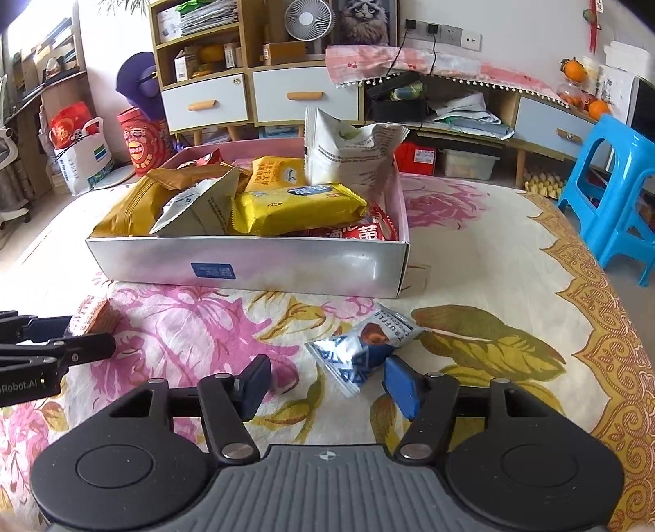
Question: Checking: how far is the point at (x=304, y=235) from my camera right now? (Unit: cm) Format: JSON
Answer: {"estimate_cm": 19.4}

Question: Say the depth of the point at (x=206, y=72). (Unit: cm) Format: JSON
Answer: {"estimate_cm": 88.3}

Question: What is the distance between the camera and the silver-blue truffle chocolate packet located at (x=364, y=348)? (Unit: cm) Format: JSON
Answer: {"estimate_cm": 15.3}

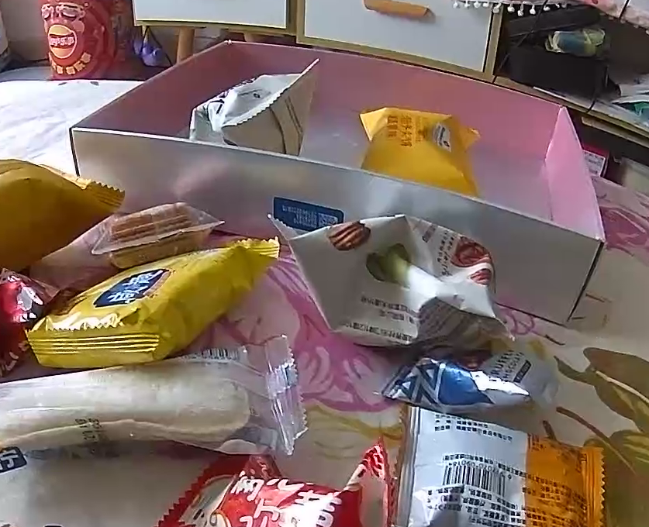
Question: Checking: how far is the silver-orange packet located at (x=495, y=480) from my camera right now? (Unit: cm) Format: JSON
Answer: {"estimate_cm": 16.0}

Question: Say the depth of the point at (x=644, y=422). (Unit: cm) Format: JSON
Answer: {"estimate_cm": 20.6}

Question: What is the distance between the camera and the yellow biscuit pack located at (x=146, y=310)? (Unit: cm) Format: JSON
Answer: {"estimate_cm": 17.4}

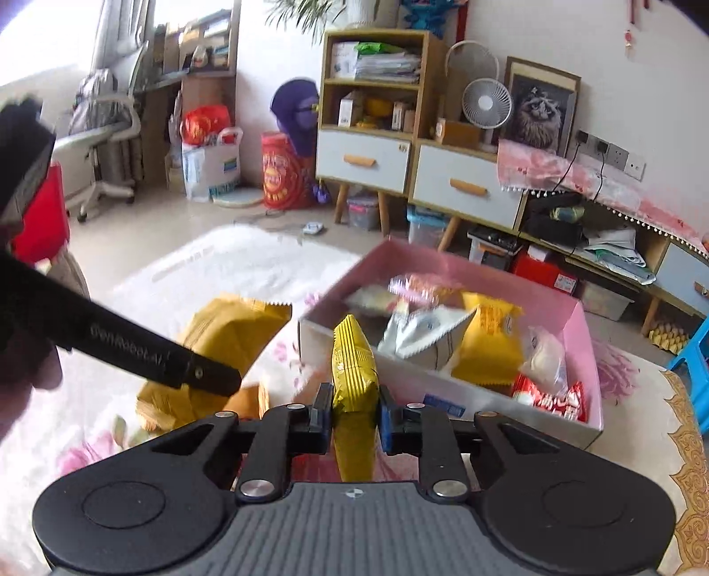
Question: Checking: how far is the yellow snack packet located at (x=354, y=367) from my camera right now? (Unit: cm) Format: JSON
Answer: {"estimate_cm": 12.8}

Question: Say the depth of the pink box located at (x=589, y=350). (Unit: cm) Format: JSON
Answer: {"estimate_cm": 25.9}

Question: What is the distance between the camera and the point at (x=307, y=366)? (Unit: cm) Format: JSON
Answer: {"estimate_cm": 28.4}

